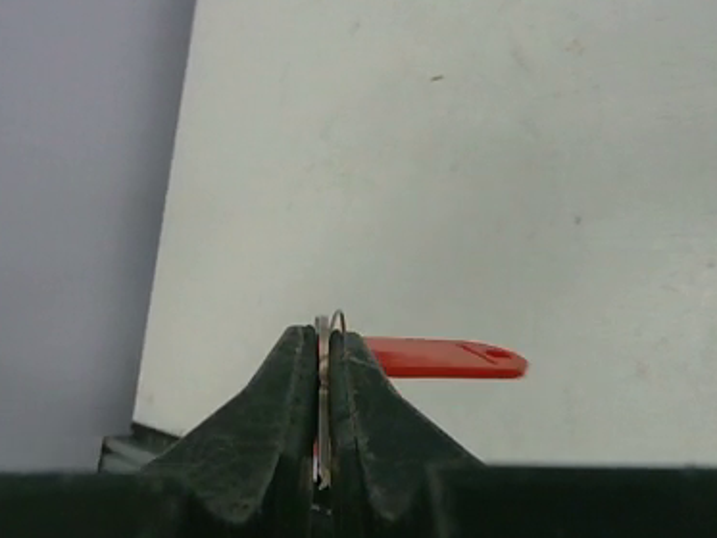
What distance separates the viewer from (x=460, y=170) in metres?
0.596

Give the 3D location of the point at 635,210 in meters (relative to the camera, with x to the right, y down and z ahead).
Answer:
(0.178, -0.038, 0.492)

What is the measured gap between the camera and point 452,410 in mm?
567

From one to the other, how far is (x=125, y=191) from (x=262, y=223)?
0.241m

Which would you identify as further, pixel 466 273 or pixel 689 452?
pixel 466 273

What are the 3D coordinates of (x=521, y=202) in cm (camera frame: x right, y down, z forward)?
(11.8, -4.8, 55.1)

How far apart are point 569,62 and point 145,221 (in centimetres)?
57.2

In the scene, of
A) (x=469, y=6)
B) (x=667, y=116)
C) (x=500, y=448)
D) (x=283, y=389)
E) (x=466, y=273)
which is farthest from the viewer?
(x=469, y=6)

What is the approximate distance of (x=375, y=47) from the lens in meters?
0.685

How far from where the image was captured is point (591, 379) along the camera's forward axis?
49.6 centimetres

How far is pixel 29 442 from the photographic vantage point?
82.9 cm

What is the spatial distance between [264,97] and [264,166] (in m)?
0.078

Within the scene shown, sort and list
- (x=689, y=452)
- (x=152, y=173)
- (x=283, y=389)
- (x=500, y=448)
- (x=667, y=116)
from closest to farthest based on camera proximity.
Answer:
(x=283, y=389) → (x=689, y=452) → (x=667, y=116) → (x=500, y=448) → (x=152, y=173)

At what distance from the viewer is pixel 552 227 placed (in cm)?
53.2

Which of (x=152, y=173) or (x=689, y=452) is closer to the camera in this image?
(x=689, y=452)

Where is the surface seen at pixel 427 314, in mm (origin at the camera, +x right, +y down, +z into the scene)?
(54, 35, 598)

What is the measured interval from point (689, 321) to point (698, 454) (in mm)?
77

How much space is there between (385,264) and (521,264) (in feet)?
0.433

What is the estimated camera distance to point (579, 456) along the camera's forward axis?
0.494m

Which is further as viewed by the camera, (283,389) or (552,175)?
(552,175)

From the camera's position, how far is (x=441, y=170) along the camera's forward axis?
2.001 ft

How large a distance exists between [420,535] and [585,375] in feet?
1.581

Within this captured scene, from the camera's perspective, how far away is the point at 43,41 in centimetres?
82.6
